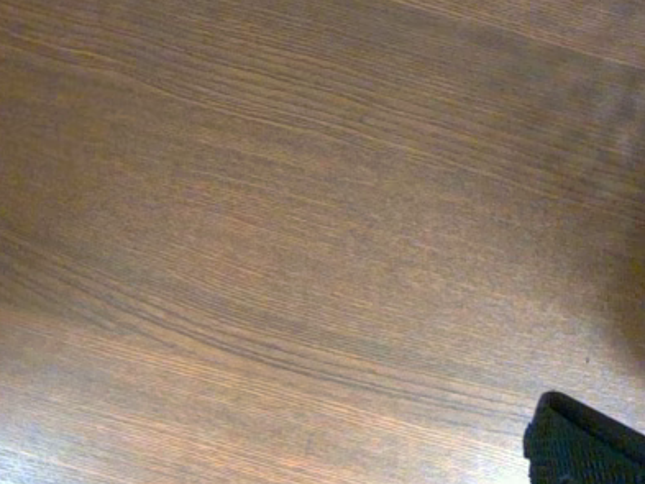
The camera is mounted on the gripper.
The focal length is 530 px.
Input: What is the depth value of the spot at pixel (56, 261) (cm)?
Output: 35.5
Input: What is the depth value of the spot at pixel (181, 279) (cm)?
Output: 36.2
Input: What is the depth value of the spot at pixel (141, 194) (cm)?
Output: 36.0
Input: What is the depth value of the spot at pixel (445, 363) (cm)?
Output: 37.7
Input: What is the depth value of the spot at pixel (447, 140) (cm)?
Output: 37.7
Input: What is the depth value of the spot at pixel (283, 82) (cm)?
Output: 36.8
